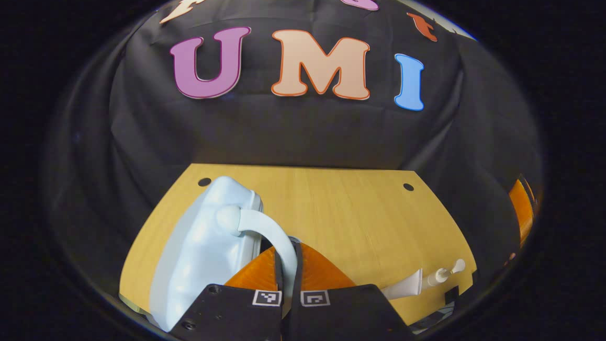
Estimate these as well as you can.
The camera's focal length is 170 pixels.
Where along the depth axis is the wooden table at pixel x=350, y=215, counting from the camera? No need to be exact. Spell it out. Four hundred eighty millimetres
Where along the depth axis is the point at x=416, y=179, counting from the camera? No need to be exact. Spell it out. Six hundred seventy millimetres
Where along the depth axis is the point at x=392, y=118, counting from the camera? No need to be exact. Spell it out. Five hundred eighty-one millimetres
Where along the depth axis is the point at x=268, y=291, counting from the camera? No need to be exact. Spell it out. Sixty-four millimetres
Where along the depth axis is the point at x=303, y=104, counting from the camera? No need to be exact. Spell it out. Five hundred twenty-five millimetres
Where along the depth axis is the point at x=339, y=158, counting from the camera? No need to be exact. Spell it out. Six hundred eighty-seven millimetres
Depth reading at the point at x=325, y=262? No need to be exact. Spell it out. One hundred four millimetres
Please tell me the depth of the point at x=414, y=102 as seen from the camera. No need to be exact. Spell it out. Five hundred thirty-seven millimetres
